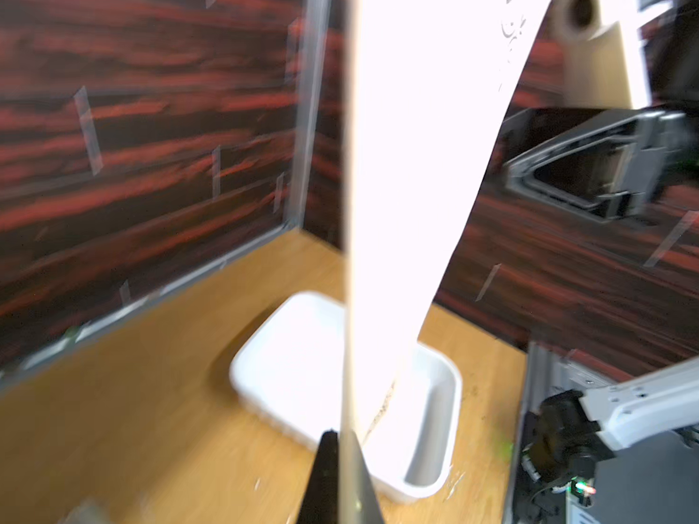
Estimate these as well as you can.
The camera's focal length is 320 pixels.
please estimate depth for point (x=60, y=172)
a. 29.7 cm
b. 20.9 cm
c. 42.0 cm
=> c
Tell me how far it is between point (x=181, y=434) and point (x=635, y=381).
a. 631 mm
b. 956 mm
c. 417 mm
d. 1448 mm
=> a
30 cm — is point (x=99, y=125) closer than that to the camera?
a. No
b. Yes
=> a
